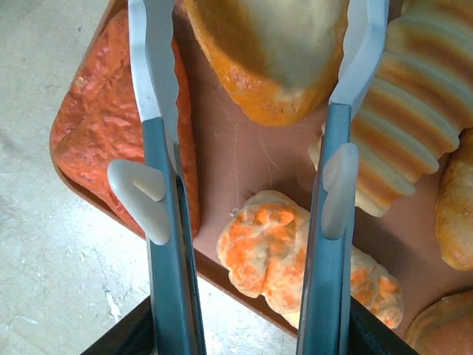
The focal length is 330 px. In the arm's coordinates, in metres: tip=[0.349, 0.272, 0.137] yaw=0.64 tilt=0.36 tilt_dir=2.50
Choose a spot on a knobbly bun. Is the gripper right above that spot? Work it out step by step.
Knobbly bun: pixel (293, 250)
Going straight down, the gripper lands at: (266, 236)
Offset right in the image: about 0.015 m
Offset up in the image: about -0.006 m
Image right, in the arm's axes = (cos(yaw), sin(yaw)) = (cos(0.64), sin(0.64)) = (0.802, 0.597)
Image up, in the arm's axes = (-sin(yaw), cos(yaw)) = (-0.597, 0.802)
Move = offset right * image right + offset up * image up = 0.015 * (0.802, 0.597) + (-0.006) * (-0.597, 0.802) = (0.016, 0.004) m
New position = tip + move = (0.349, 0.272) + (0.016, 0.004) = (0.365, 0.276) m
Length of the move = sqrt(0.016^2 + 0.004^2) = 0.016 m
Lined up (within 0.02 m)? 0.016 < 0.02, so yes
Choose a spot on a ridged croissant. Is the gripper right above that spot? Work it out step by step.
Ridged croissant: pixel (426, 92)
Going straight down, the gripper lands at: (266, 236)
Offset right in the image: about 0.077 m
Offset up in the image: about 0.072 m
Image right, in the arm's axes = (cos(yaw), sin(yaw)) = (cos(0.64), sin(0.64)) = (0.802, 0.597)
Image up, in the arm's axes = (-sin(yaw), cos(yaw)) = (-0.597, 0.802)
Move = offset right * image right + offset up * image up = 0.077 * (0.802, 0.597) + 0.072 * (-0.597, 0.802) = (0.019, 0.104) m
New position = tip + move = (0.349, 0.272) + (0.019, 0.104) = (0.368, 0.376) m
Length of the move = sqrt(0.019^2 + 0.104^2) = 0.106 m
Lined up (within 0.02 m)? 0.106 >= 0.02, so no
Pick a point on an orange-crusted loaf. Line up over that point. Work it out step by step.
Orange-crusted loaf: pixel (268, 58)
Going straight down, the gripper lands at: (266, 236)
Offset right in the image: about 0.003 m
Offset up in the image: about 0.088 m
Image right, in the arm's axes = (cos(yaw), sin(yaw)) = (cos(0.64), sin(0.64)) = (0.802, 0.597)
Image up, in the arm's axes = (-sin(yaw), cos(yaw)) = (-0.597, 0.802)
Move = offset right * image right + offset up * image up = 0.003 * (0.802, 0.597) + 0.088 * (-0.597, 0.802) = (-0.050, 0.072) m
New position = tip + move = (0.349, 0.272) + (-0.050, 0.072) = (0.299, 0.344) m
Length of the move = sqrt((-0.050)^2 + 0.072^2) = 0.088 m
Already lined up (within 0.02 m)? 0.088 >= 0.02, so no
